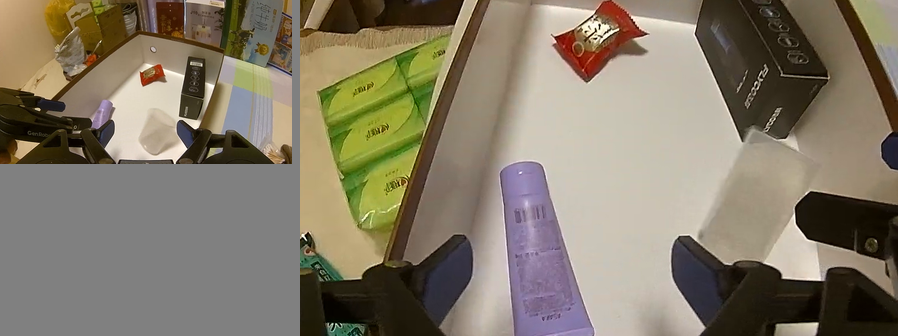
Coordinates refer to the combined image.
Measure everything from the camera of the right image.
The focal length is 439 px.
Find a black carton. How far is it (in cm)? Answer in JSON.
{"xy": [761, 57], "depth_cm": 28.4}
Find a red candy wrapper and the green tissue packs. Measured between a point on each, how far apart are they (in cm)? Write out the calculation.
Red candy wrapper: at (598, 36), depth ~ 34.5 cm
Green tissue packs: at (378, 128), depth ~ 53.3 cm
Difference in the image plane ~ 28.3 cm
Depth difference = 53.3 - 34.5 = 18.8 cm
Straight-line distance = sqrt(difference in the image plane**2 + depth difference**2) = sqrt(28.3**2 + 18.8**2) = 34.0 cm
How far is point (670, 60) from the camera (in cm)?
37.1
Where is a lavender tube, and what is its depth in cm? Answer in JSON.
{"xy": [540, 248], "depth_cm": 24.9}
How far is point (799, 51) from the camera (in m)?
0.276
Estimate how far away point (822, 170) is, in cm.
28.1
